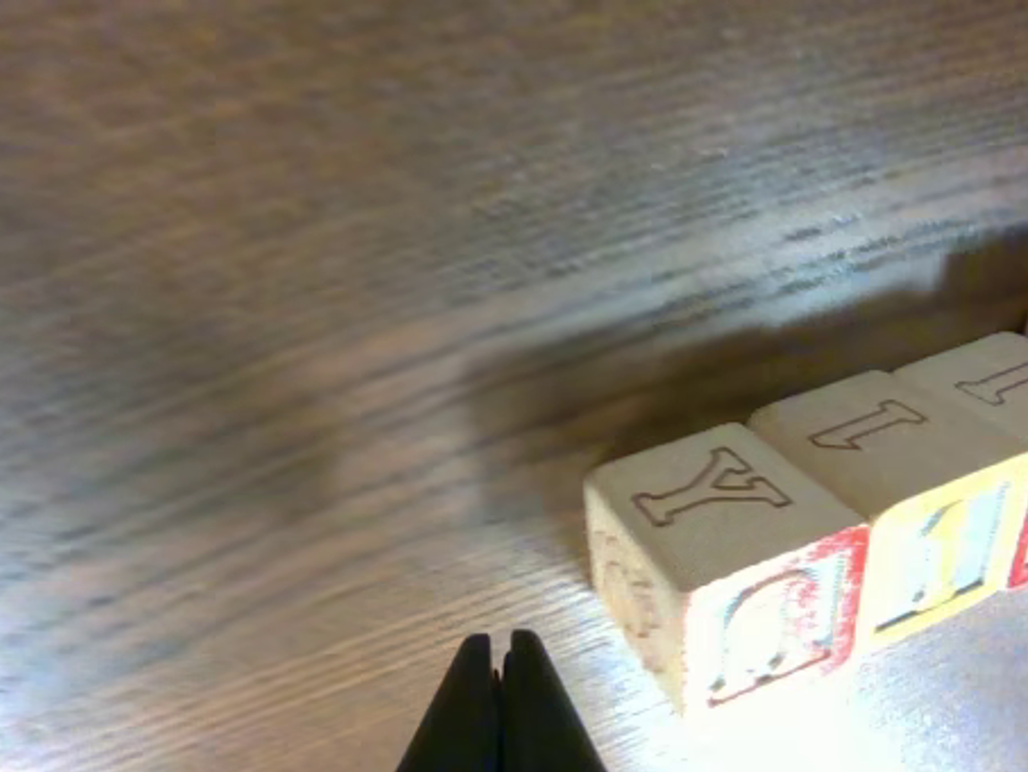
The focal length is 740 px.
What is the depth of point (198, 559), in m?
0.102
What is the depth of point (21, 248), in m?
0.079
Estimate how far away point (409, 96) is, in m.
0.085
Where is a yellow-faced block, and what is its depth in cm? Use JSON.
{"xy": [922, 466], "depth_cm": 10.9}
